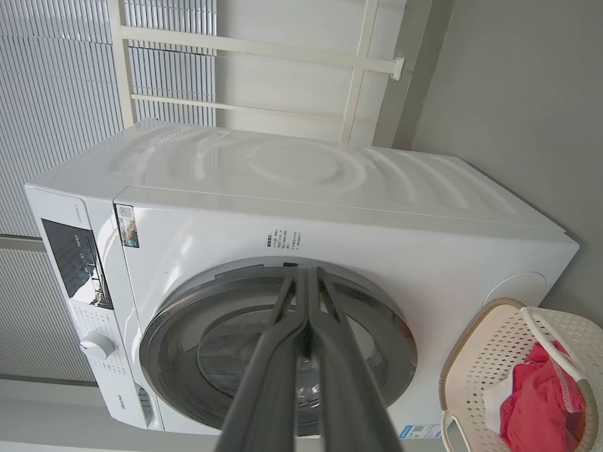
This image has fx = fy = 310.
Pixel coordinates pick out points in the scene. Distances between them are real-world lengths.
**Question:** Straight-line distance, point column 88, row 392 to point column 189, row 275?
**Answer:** Around 240.6 centimeters.

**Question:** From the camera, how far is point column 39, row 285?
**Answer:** Around 172.2 centimeters.

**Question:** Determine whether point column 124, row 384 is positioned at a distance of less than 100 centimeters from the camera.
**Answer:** Yes.

